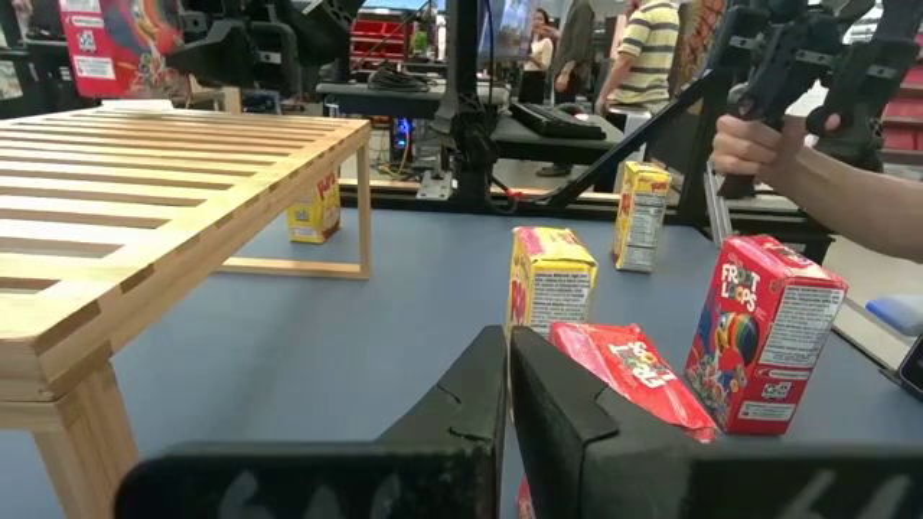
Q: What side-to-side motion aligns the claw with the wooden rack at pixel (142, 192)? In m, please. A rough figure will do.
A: 0.16 meters left.
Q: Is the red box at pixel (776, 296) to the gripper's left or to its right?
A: Right.
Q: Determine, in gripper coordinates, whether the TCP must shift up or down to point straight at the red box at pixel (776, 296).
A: Down.
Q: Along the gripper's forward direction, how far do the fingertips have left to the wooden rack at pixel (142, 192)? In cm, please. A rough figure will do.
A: About 11 centimeters.
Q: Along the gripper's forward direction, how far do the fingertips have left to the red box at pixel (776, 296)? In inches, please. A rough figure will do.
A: About 7 inches.
